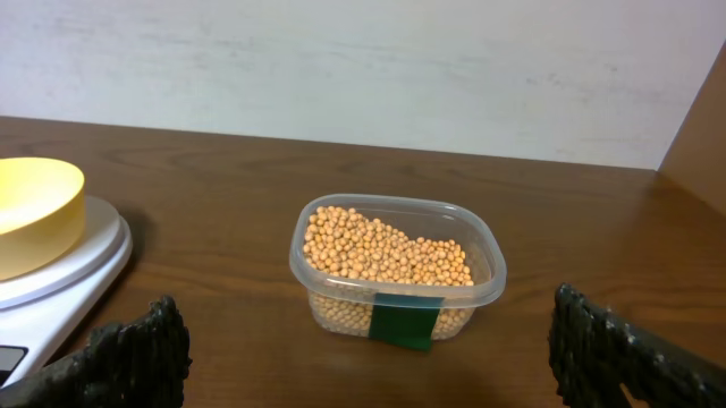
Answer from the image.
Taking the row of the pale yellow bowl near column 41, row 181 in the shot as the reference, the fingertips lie below it.
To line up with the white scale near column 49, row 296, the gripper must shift left.
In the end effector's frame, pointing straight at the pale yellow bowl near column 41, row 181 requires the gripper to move down.
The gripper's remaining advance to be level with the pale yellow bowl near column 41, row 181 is 8.4 inches.
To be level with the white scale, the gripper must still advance 5.6 inches.
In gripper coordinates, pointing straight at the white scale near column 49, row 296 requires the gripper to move down.
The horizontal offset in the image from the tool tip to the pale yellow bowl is 10.7 inches to the left.
